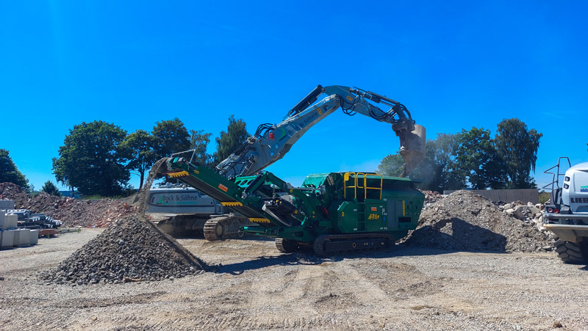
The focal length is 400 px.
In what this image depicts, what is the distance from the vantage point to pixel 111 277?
23.9 feet

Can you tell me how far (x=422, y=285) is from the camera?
6.84 metres

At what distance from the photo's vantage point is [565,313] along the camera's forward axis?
200 inches

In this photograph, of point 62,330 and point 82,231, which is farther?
point 82,231

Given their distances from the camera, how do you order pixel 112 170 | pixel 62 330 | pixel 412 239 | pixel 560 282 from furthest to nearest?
pixel 112 170 → pixel 412 239 → pixel 560 282 → pixel 62 330

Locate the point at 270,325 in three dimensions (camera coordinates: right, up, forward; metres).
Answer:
(-0.29, -1.91, 4.76)

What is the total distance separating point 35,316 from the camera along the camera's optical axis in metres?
5.23

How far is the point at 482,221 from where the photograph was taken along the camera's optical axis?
42.5 ft

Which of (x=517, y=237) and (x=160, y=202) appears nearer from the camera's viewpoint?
(x=517, y=237)

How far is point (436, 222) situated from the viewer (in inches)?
534

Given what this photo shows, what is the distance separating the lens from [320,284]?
7.05m

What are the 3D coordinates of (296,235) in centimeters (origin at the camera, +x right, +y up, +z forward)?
(7, -186, 1065)

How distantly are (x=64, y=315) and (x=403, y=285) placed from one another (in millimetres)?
5193

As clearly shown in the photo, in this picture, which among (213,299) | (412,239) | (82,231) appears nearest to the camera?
(213,299)

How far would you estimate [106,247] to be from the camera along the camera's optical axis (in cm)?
782

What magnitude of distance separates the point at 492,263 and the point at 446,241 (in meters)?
3.31

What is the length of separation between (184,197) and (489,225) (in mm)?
10900

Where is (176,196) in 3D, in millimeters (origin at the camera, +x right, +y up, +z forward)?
(-4637, -1213, 15672)

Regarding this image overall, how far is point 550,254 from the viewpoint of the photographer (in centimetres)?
1076

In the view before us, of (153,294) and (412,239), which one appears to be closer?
(153,294)

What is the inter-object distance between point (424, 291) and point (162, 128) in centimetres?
3593

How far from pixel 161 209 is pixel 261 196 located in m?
7.07

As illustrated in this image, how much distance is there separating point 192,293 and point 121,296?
3.51ft
